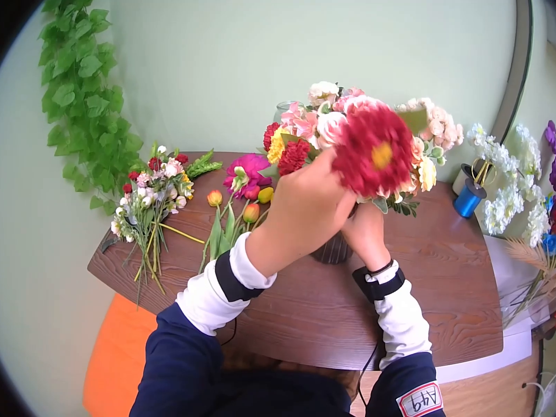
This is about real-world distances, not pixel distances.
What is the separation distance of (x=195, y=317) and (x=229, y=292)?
6.7 centimetres

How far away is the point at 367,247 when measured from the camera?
29.6 centimetres

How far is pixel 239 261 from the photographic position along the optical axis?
21.3 cm

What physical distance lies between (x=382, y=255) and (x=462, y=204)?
0.46 metres

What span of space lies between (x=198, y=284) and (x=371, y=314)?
1.055 feet

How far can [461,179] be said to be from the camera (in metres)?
0.52

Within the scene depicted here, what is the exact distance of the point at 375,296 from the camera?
0.29 meters

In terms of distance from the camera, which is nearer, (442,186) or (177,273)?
(177,273)

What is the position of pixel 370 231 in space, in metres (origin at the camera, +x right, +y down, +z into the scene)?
(0.139, 0.034, 0.300)

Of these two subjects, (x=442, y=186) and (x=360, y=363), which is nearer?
(x=360, y=363)

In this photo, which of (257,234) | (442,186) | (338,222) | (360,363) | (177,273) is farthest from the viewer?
(442,186)

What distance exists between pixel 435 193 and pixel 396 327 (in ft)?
1.80

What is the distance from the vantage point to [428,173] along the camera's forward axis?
0.665ft

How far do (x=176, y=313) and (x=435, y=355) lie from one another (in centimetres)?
46.5

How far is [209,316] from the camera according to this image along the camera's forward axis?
225mm

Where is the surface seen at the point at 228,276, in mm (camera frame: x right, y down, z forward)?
(-54, 73, 219)

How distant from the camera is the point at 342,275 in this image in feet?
1.37

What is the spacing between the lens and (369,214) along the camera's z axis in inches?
12.00

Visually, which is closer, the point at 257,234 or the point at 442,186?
the point at 257,234

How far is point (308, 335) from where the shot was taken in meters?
0.34

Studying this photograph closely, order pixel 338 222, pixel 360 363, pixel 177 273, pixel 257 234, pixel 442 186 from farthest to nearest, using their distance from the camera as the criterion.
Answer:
1. pixel 442 186
2. pixel 177 273
3. pixel 360 363
4. pixel 257 234
5. pixel 338 222

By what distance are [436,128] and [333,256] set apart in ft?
1.21

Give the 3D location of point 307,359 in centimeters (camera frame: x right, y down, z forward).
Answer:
(4.8, 27.5, 31.6)
